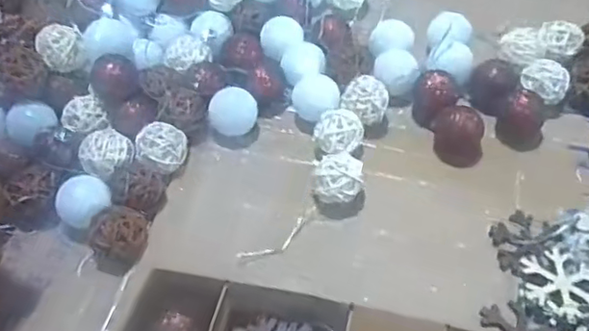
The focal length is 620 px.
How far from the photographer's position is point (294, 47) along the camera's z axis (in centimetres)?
52.0

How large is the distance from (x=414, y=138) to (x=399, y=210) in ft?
0.239

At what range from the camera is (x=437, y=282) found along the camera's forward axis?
1.388 ft

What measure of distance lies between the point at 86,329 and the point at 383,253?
0.210m

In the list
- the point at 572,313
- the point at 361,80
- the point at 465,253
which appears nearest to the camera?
the point at 572,313

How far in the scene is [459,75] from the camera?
50.8 cm

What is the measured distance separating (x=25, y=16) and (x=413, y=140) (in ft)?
1.152

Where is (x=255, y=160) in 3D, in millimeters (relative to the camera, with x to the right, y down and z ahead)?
(-31, -4, 484)

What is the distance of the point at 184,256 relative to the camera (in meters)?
0.430

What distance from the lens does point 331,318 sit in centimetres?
33.8

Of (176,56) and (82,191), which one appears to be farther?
(176,56)

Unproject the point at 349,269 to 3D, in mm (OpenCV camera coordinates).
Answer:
(39, 73, 429)

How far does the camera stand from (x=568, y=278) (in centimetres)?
40.7

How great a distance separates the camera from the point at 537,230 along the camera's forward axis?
0.442 metres

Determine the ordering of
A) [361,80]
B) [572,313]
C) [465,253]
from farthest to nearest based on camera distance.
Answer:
[361,80]
[465,253]
[572,313]

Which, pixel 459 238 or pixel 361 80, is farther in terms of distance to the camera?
pixel 361 80

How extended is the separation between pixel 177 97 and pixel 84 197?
10.6 centimetres

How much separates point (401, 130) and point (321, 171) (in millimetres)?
103

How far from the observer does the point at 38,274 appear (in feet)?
1.439

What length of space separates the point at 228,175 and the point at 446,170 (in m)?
0.171

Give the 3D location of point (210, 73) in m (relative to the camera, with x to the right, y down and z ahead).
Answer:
(-0.071, -0.077, 0.518)

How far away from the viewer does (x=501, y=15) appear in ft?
1.924
